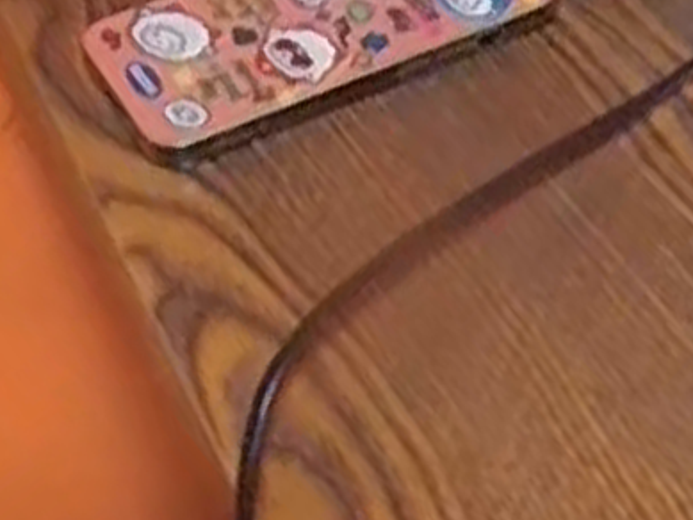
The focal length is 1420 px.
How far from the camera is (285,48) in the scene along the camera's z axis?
416mm

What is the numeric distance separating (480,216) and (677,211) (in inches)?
2.09

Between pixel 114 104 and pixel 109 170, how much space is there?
2.3 centimetres

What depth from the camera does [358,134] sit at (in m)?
0.404

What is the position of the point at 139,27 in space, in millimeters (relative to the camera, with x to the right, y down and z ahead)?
(-62, -69, 422)

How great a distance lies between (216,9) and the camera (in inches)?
16.71

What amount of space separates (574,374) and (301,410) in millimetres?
68

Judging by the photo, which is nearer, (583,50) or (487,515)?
(487,515)

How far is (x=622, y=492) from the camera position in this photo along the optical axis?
328 millimetres

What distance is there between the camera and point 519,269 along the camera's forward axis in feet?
1.230

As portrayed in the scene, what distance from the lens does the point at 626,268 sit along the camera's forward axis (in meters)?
0.372

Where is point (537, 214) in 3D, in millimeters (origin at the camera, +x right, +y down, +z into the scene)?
(52, -12, 386)

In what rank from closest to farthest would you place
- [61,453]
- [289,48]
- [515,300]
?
[515,300]
[289,48]
[61,453]

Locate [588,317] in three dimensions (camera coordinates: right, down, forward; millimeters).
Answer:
(62, 15, 363)

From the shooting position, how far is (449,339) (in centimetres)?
35.9

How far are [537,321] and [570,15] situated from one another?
0.116 metres

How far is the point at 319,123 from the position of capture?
407mm

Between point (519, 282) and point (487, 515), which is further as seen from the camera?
point (519, 282)

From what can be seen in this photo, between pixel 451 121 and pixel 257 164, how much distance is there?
0.185 ft

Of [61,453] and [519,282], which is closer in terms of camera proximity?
[519,282]

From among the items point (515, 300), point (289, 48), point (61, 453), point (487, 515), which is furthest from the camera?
point (61, 453)

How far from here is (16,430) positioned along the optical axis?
90.1cm

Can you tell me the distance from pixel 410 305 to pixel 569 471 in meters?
0.060
